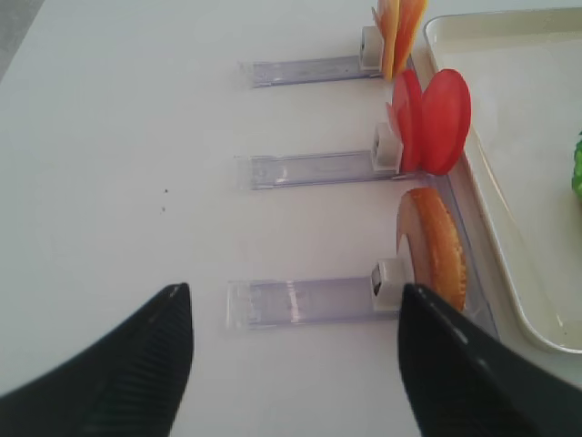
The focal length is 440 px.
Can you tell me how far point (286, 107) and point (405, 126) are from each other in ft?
0.454

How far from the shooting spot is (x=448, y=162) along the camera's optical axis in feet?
1.131

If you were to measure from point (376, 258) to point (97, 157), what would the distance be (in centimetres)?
26.1

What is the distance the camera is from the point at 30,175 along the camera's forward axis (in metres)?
0.393

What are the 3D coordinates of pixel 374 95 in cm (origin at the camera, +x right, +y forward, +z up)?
(8.2, 44.4, 10.2)

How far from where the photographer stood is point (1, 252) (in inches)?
13.79

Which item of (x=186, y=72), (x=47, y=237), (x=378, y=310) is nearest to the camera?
(x=378, y=310)

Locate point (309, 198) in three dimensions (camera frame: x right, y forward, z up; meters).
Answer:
(0.015, 0.373, 0.000)

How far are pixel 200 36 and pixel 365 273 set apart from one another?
333 mm

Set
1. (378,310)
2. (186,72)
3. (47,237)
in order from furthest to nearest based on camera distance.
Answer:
(186,72) → (47,237) → (378,310)

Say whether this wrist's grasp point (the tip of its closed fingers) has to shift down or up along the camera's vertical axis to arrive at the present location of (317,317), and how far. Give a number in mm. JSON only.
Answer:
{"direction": "down", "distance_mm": 56}

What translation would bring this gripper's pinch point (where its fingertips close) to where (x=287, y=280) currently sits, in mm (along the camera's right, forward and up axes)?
(-4, 208, -33)

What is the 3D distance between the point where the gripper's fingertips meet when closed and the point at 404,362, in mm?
32

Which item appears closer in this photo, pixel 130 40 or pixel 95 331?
pixel 95 331

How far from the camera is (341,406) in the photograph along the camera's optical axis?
27.7 centimetres

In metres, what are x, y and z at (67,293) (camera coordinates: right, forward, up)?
(-0.164, 0.329, -0.070)

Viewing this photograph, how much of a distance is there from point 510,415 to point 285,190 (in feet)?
1.040

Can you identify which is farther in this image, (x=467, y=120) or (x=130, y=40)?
(x=130, y=40)

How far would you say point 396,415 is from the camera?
27.4cm

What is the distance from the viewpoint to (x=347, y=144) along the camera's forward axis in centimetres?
40.7

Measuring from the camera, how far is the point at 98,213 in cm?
36.9

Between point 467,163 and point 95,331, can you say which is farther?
point 467,163

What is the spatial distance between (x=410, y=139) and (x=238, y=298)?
0.174 m

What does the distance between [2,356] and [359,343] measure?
24.3cm

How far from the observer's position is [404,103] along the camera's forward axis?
337 millimetres

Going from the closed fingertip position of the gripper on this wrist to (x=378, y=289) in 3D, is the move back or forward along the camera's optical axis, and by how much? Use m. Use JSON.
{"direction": "forward", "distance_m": 0.162}

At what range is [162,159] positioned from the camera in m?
0.401
